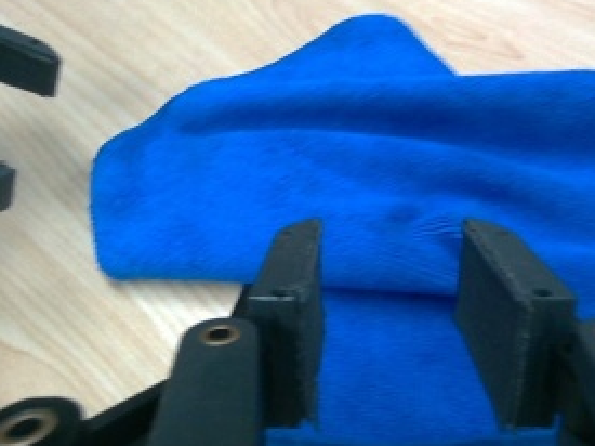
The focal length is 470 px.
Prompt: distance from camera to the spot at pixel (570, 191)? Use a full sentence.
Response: From the lens, the spot at pixel (570, 191) is about 0.192m away.

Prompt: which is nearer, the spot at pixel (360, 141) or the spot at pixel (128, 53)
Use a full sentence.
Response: Of the spot at pixel (360, 141) and the spot at pixel (128, 53), the shallower in depth is the spot at pixel (360, 141).

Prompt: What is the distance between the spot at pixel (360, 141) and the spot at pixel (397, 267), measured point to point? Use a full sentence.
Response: The segment joining the spot at pixel (360, 141) and the spot at pixel (397, 267) has a length of 0.069m.

